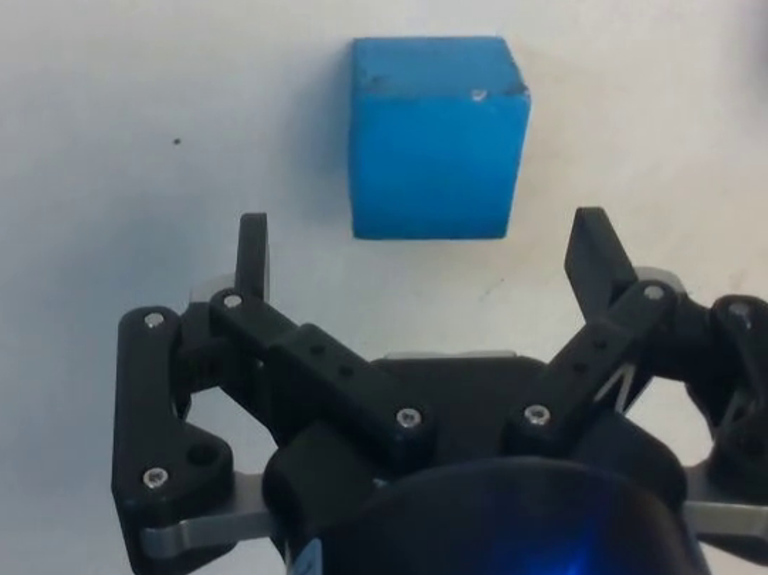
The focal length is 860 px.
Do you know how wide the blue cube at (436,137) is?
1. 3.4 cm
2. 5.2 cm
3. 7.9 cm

2

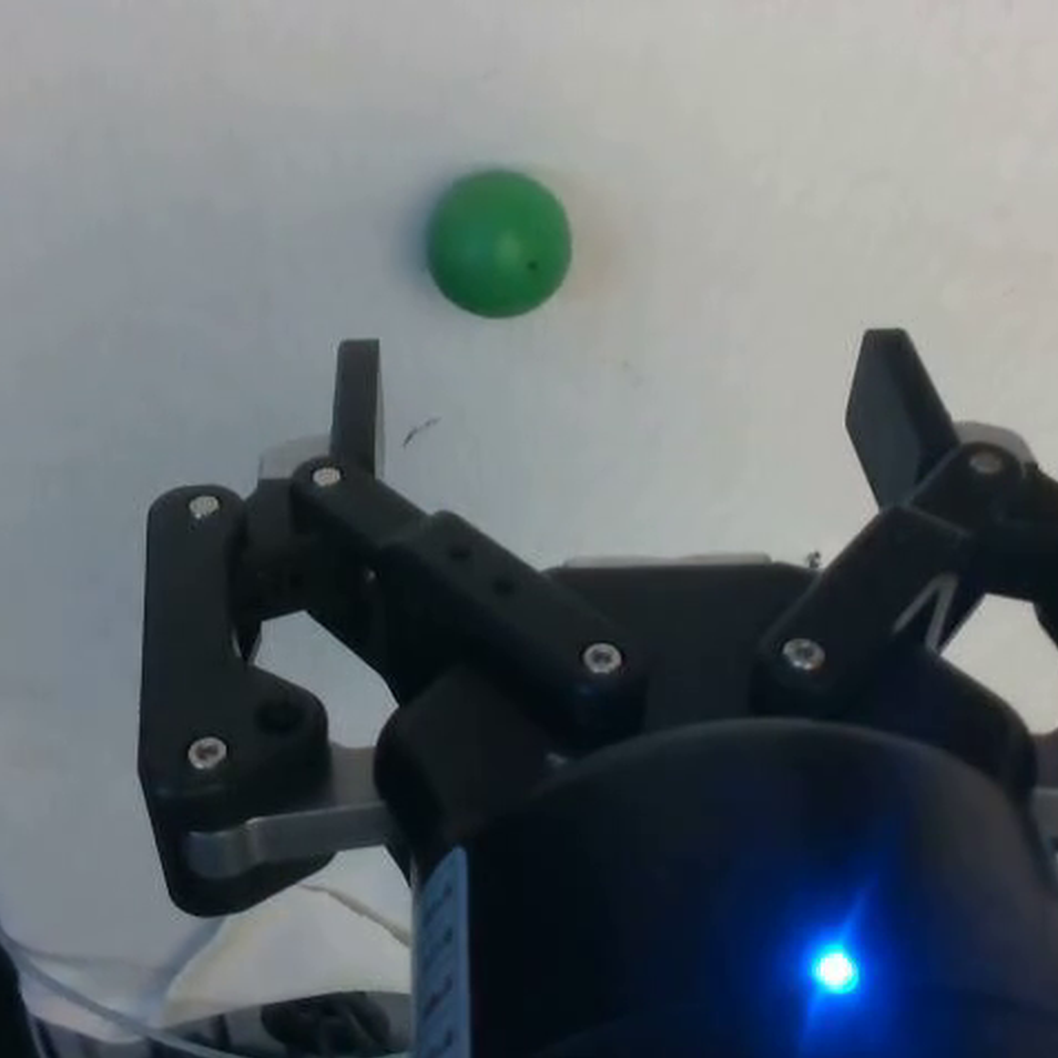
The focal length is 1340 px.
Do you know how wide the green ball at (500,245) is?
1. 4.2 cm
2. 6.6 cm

1

